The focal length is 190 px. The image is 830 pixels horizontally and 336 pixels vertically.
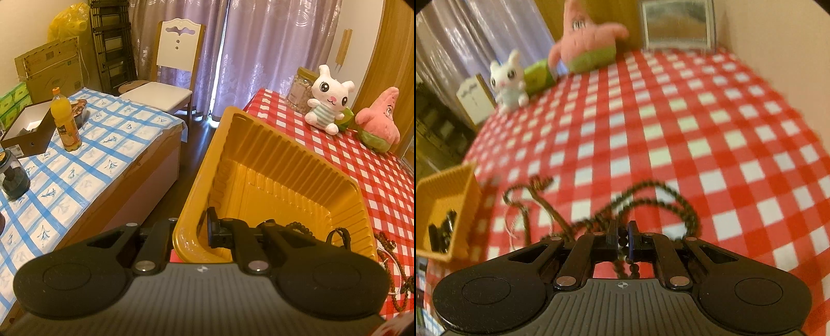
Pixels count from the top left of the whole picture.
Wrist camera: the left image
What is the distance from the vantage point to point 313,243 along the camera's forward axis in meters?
0.07

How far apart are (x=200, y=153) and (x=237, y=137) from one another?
1200 millimetres

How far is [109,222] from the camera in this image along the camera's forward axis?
0.66 metres

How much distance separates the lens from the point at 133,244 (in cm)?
7.8

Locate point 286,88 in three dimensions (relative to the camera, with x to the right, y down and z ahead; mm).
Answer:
(674, -605, 1355)

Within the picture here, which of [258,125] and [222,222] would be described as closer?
[222,222]

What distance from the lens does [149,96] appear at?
3.959 feet

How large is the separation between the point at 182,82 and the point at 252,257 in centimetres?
173.2

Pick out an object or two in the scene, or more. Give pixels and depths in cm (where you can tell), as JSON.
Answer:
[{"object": "blue checked table", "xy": [65, 160], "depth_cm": 62.9}, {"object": "bottle", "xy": [65, 119], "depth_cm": 59.4}, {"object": "pink starfish plush", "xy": [377, 124]}, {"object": "jar", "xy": [301, 89], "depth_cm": 49.8}, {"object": "yellow plastic tray", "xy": [280, 165], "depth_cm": 27.7}, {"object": "white rabbit plush", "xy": [328, 100], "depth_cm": 42.8}]

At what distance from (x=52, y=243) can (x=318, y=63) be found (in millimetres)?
1757

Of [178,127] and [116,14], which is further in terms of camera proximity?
[116,14]

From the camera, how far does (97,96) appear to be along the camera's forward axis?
3.403 ft

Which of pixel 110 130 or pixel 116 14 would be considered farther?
pixel 116 14

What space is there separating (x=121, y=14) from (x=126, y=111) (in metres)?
1.37

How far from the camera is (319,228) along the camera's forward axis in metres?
0.25

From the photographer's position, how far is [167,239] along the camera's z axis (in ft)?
0.27

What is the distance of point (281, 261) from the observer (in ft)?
0.22

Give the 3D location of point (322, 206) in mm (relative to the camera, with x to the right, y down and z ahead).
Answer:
(210, 76, 285)
